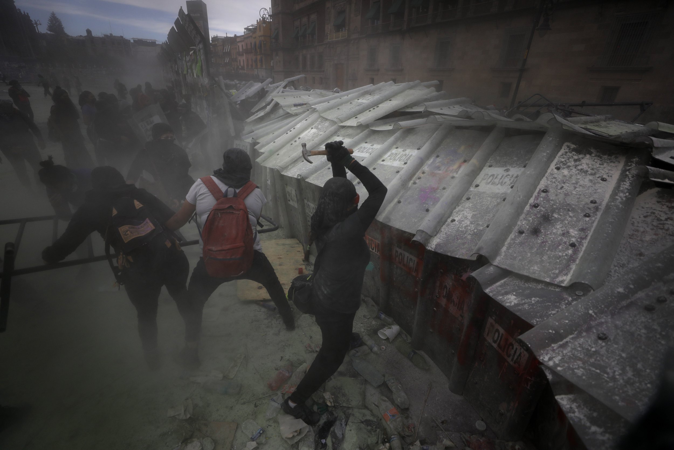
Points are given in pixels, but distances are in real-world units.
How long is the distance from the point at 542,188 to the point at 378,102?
3375 mm

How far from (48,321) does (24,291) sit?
76 cm

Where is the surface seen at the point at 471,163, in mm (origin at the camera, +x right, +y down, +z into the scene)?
(1268, -580, 2633)

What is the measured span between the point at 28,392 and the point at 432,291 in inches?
146

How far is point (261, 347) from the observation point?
9.89 feet

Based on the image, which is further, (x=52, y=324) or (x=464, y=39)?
(x=464, y=39)

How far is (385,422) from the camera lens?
229cm

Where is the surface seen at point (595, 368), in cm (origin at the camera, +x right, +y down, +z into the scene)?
(105, 58, 114)

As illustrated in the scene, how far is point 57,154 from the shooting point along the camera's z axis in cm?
952

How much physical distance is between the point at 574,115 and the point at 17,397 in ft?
56.4

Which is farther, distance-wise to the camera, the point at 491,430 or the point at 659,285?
the point at 491,430

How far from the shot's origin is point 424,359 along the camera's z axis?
2.85 m

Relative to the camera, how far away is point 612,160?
199cm

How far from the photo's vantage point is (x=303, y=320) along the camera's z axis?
3361 millimetres

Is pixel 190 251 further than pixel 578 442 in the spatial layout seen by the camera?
Yes

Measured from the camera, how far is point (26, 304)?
11.3 feet

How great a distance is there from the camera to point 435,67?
52.5ft

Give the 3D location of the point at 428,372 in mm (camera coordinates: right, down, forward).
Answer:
(893, 1440, 2740)

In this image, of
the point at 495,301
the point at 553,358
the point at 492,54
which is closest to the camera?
the point at 553,358

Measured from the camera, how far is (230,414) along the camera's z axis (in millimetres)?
2383

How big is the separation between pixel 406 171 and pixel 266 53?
1566 inches

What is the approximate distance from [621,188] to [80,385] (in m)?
4.62

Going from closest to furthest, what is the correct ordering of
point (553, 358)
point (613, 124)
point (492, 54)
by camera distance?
point (553, 358), point (613, 124), point (492, 54)
